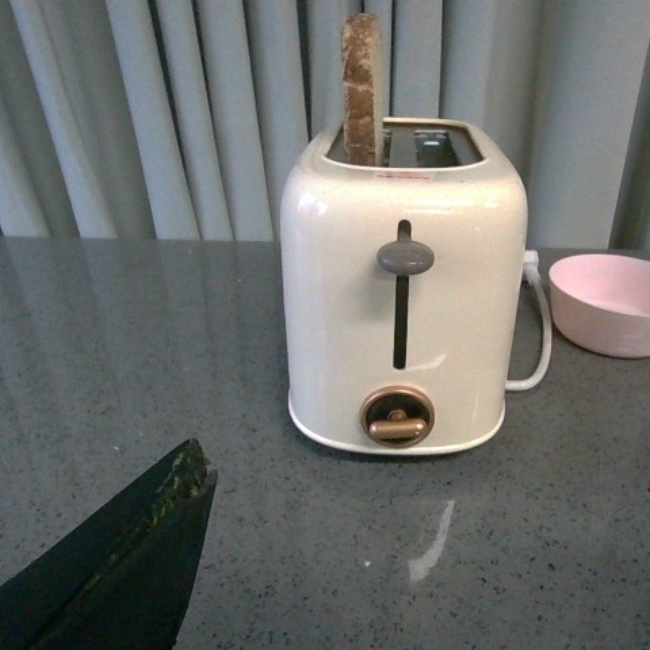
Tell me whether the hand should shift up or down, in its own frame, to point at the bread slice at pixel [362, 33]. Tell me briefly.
Go up.

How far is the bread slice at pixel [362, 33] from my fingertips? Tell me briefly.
Estimated at 262 millimetres.

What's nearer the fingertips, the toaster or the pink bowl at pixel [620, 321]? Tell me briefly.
It's the toaster.

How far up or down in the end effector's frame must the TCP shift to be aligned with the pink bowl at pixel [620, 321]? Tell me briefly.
Shift 121 millimetres down.

